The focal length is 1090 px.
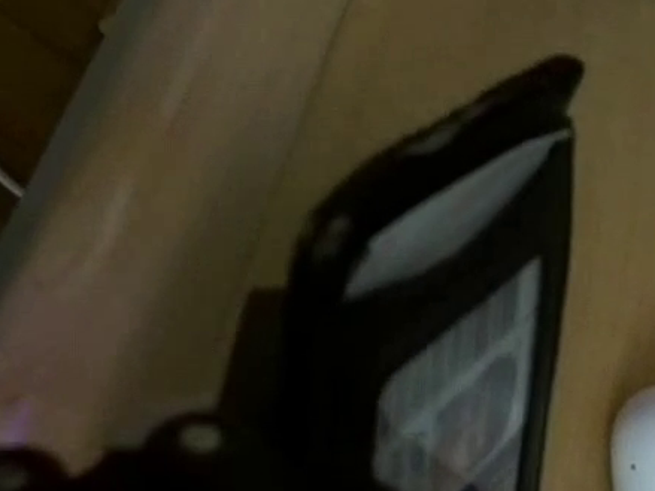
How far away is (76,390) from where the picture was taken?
0.173 metres

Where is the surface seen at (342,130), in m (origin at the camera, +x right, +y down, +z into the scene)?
(0.003, -0.023, 0.217)

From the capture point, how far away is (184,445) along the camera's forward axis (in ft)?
0.379

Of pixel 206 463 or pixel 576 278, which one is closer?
pixel 206 463

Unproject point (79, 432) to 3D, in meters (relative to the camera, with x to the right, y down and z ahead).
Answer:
(-0.038, 0.029, 0.172)

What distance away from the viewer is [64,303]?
0.574 ft

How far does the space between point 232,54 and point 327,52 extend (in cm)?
2.2

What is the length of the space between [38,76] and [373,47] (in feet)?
3.106

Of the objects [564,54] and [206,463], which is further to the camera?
[564,54]

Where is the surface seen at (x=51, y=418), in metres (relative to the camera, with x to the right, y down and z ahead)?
(-0.041, 0.026, 0.169)

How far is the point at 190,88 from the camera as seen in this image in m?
0.198

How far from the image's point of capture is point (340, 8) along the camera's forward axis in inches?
8.76

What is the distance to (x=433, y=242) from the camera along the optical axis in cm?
14.8

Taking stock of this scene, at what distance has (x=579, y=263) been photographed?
0.265 meters

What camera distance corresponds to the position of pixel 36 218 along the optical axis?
0.622 ft

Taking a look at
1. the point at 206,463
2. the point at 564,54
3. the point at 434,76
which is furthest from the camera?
the point at 564,54

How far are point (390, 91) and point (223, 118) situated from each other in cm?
4.4

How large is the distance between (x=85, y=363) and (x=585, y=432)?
0.134 meters

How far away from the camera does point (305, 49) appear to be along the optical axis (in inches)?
8.43

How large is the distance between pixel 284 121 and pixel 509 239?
0.063 meters

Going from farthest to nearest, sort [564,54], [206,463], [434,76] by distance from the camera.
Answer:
[564,54] → [434,76] → [206,463]

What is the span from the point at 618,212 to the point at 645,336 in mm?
33
